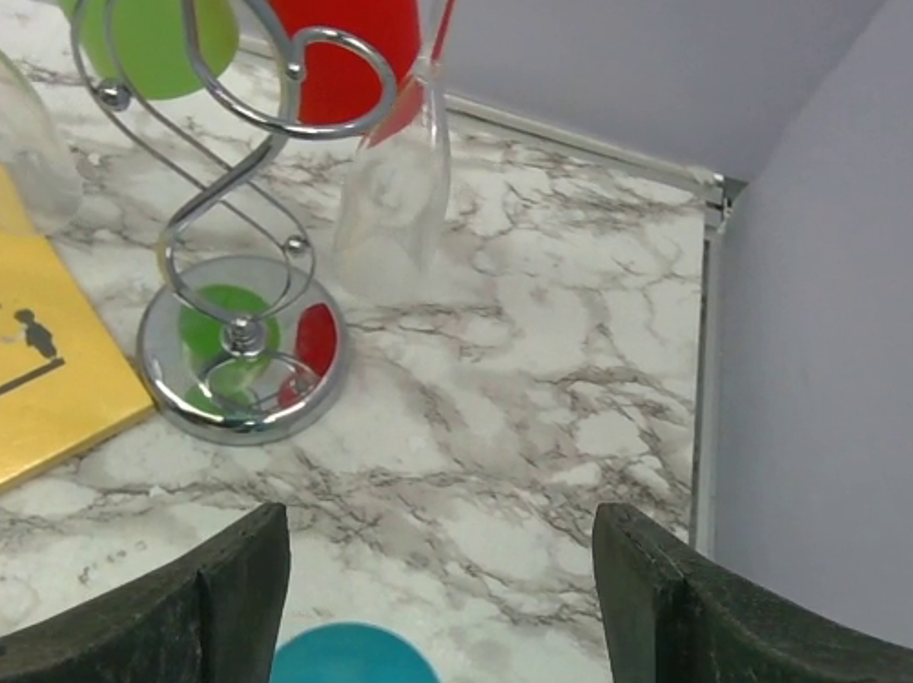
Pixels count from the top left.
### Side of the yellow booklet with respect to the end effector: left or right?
left

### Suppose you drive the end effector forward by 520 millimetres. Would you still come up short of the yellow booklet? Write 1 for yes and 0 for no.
0

